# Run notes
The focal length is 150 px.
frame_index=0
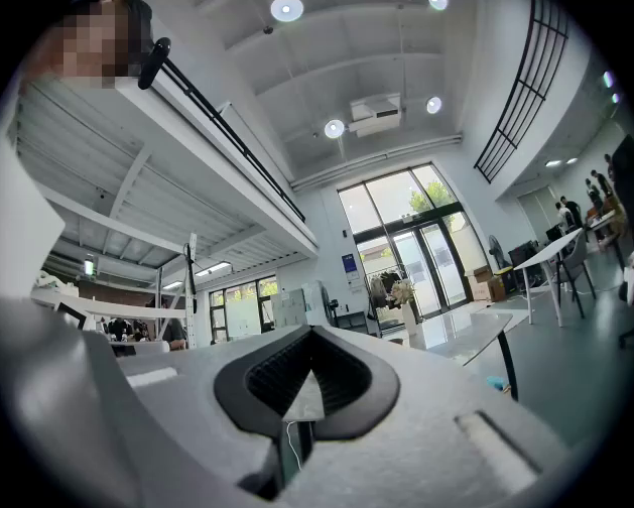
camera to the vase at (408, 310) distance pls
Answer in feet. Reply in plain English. 2.9 feet from the camera.
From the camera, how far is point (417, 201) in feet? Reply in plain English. Close to 13.2 feet.
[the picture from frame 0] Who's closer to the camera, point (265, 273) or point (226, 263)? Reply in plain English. The nearer one is point (226, 263).
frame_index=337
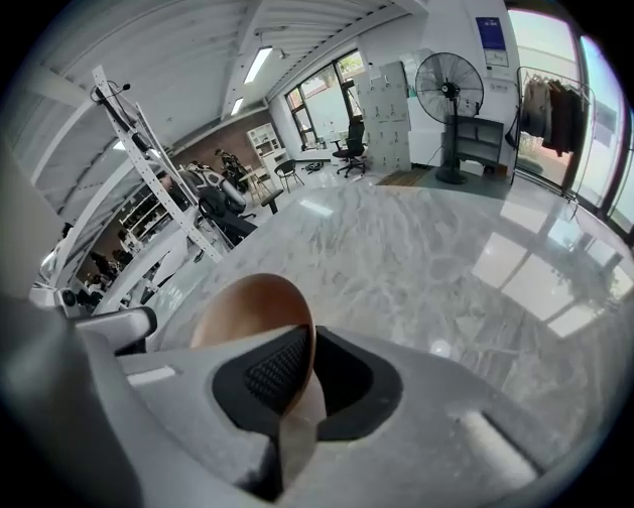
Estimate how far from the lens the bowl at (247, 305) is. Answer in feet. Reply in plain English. Estimated at 0.4 feet.
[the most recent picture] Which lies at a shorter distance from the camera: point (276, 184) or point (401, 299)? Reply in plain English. I'd say point (401, 299).
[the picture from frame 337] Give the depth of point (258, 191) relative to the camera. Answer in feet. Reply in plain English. 11.8 feet or so.
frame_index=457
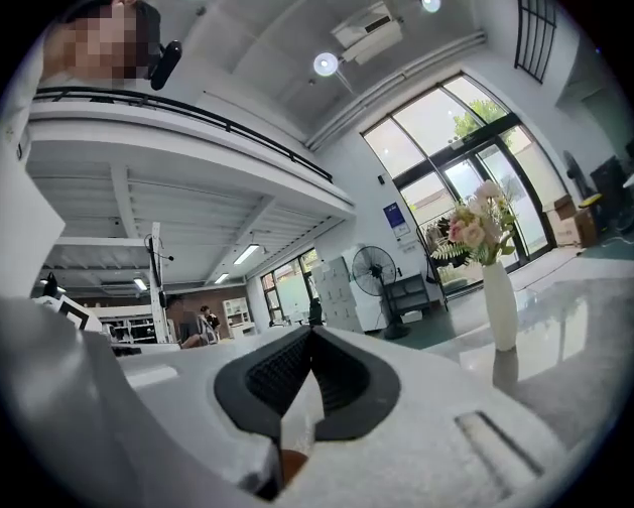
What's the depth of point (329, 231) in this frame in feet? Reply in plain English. That's 12.6 feet.
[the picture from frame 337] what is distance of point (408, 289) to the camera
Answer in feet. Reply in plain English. About 0.4 feet.
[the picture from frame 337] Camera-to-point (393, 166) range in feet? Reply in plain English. Depth: 7.7 feet.
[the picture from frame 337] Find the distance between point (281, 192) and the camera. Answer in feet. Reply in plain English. 4.4 feet or so.
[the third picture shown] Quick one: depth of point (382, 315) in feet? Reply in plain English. It's about 8.2 feet away.
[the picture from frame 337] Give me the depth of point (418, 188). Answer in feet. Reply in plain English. Estimated at 0.7 feet.
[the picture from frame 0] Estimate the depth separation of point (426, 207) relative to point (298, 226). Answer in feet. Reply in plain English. Approximately 2.7 feet.
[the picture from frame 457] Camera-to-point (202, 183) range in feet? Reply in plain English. Somewhere near 5.2 feet.
